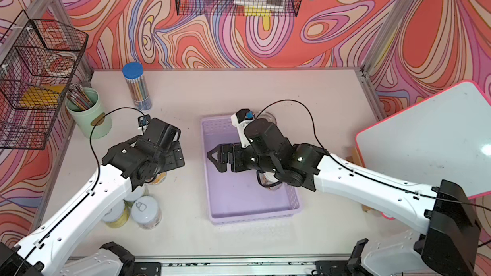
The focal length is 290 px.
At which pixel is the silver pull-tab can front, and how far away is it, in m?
(145, 211), 0.810 m
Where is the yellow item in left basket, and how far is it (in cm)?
(43, 96), 72.7 cm
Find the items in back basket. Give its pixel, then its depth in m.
(255, 4), 0.922 m
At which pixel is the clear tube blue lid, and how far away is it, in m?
(133, 73), 0.929 m
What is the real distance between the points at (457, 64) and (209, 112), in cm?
76.3
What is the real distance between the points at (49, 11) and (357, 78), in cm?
119.7
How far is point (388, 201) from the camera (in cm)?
46.3
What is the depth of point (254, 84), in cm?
125.0
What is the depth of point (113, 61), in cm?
123.7
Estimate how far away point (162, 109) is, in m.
1.09
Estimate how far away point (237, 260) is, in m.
0.79
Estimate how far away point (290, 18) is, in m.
1.09
